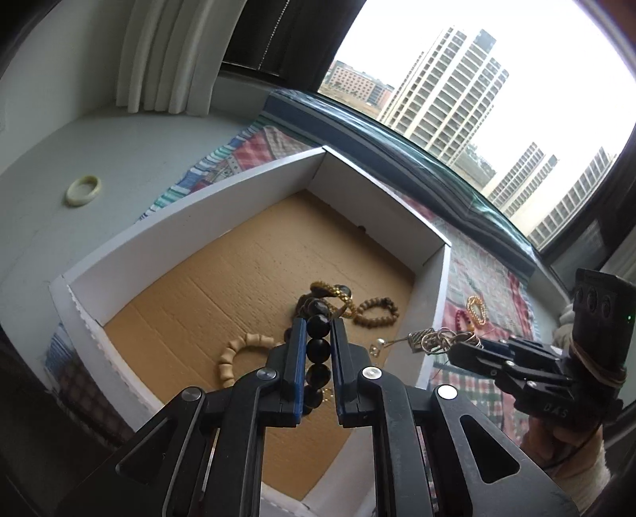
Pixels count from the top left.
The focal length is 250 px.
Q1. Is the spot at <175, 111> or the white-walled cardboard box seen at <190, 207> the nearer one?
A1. The white-walled cardboard box seen at <190, 207> sits closer.

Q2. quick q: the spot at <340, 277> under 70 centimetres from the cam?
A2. Yes

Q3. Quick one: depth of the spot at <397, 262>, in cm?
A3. Around 47.0 centimetres.

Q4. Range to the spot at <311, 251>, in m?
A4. Its depth is about 0.388 metres.

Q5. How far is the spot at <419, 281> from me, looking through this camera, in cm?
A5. Estimated at 42.5 centimetres.

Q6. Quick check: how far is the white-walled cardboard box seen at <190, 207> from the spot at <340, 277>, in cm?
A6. That's roughly 24.0 centimetres.

